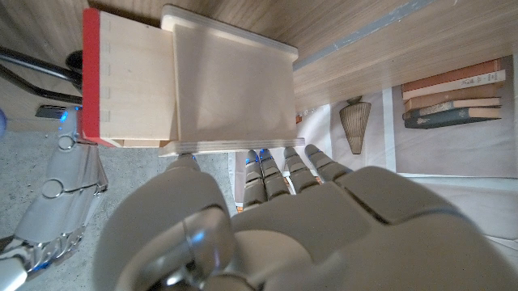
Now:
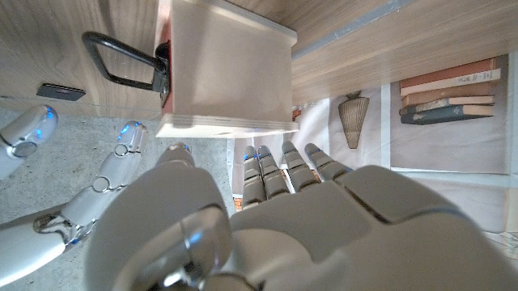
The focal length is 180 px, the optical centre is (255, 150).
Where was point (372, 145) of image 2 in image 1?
[376, 150]
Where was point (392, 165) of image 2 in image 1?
[398, 170]
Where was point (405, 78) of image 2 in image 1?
[407, 82]
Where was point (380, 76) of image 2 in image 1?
[382, 81]
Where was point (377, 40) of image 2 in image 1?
[378, 48]
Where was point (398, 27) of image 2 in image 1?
[399, 36]
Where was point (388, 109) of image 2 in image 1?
[391, 113]
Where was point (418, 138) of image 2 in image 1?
[424, 142]
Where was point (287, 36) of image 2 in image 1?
[288, 53]
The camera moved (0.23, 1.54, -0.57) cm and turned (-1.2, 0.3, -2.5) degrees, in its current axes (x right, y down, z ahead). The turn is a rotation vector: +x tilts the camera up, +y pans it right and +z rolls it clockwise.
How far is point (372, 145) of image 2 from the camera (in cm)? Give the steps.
Same point in image 1: (376, 150)
Lens distortion: small
Without the rotation = (376, 150) rotated by (1.2, -0.3, 2.5) degrees = (375, 151)
Disparity in y = 151 - 145 = 6 px, too small to triangulate
Depth by eye ≈ 43.8 cm
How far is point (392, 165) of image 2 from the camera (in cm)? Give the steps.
Same point in image 1: (398, 170)
Lens distortion: small
Without the rotation = (398, 170) rotated by (1.2, -0.3, 2.5) degrees = (395, 172)
Disparity in y = 172 - 165 = 7 px, too small to triangulate
Depth by eye ≈ 40.8 cm
